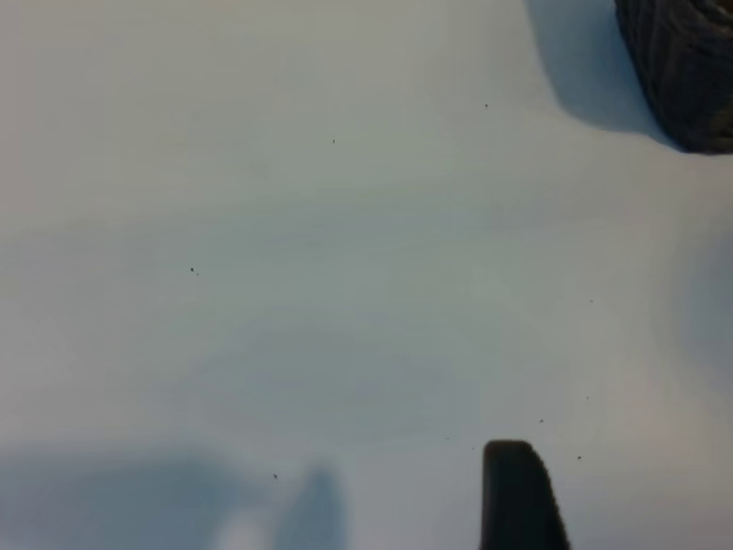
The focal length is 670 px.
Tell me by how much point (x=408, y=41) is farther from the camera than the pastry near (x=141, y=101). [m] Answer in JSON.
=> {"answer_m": null}
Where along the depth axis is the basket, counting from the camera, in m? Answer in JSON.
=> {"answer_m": 0.240}
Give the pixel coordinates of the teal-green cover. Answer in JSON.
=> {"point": null}
